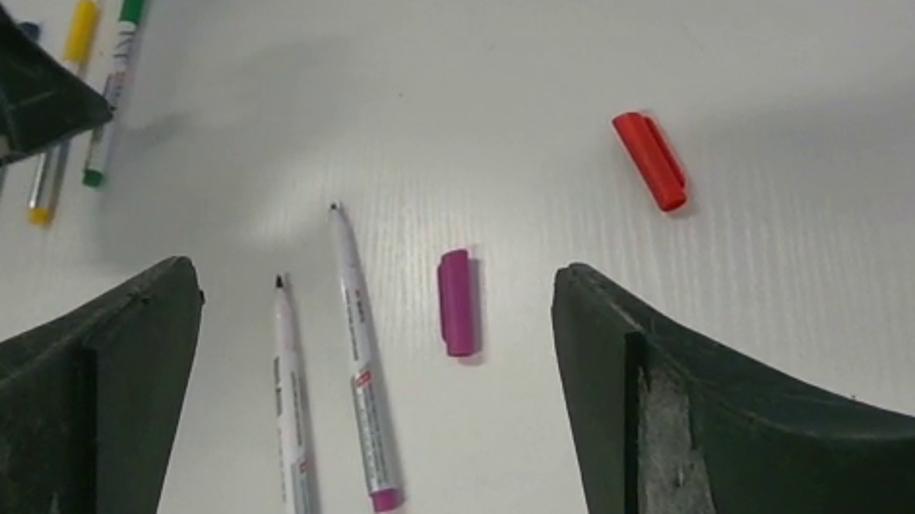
Q1. Measuring how far the magenta cap near column 456, row 288 is from the red cap near column 636, row 128, with the tape's end hooked on the magenta cap near column 456, row 288, which way does the tape run across the photo: left or right?
A1. Right.

Q2. To drag a cursor across this photo from the red cap near column 636, row 128 to the magenta cap near column 456, row 288, which way would you move the mouse, right or left?
A2. Left.

Q3. If a waterline drawn on the image rose steadily from its bottom edge, which of the red cap near column 636, row 128 or the magenta cap near column 456, row 288 would it reach last?
A3. The red cap.

